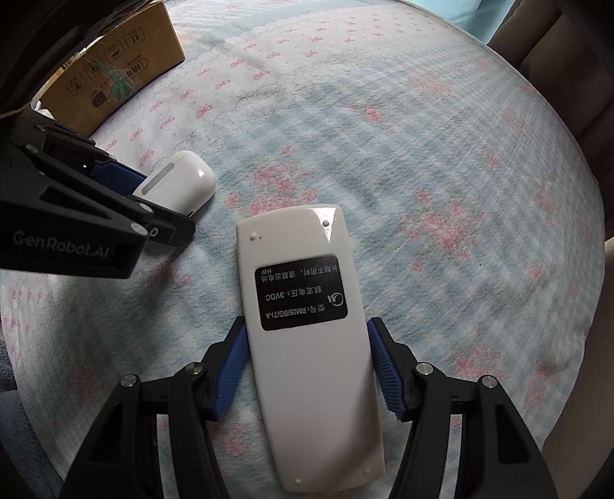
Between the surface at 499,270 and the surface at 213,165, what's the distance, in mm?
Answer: 195 millimetres.
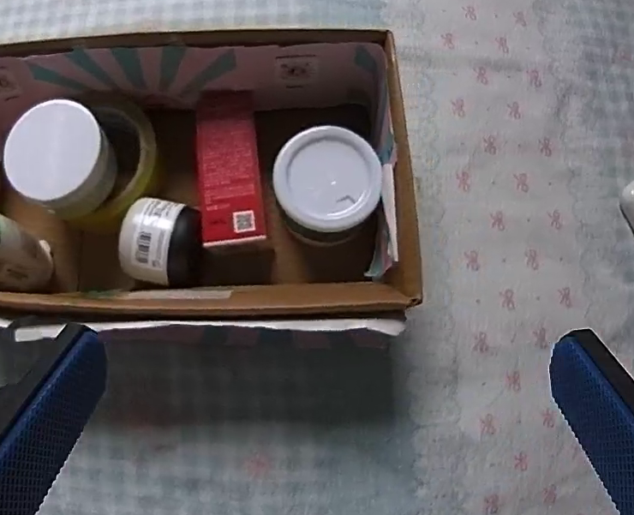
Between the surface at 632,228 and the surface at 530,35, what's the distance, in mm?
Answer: 188 millimetres.
